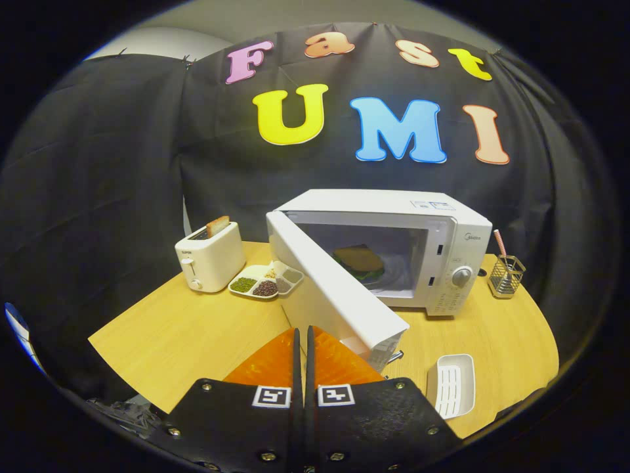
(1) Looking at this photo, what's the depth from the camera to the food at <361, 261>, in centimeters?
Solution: Approximately 50.0 centimeters
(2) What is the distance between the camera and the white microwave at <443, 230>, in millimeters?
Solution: Approximately 333 millimeters
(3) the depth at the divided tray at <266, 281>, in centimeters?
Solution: Approximately 58.7 centimeters
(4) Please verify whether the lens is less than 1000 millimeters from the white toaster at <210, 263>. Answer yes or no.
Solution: Yes
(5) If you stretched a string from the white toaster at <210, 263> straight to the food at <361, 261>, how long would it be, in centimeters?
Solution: Approximately 39.4 centimeters
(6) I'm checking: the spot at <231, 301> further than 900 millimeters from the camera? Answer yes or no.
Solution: No
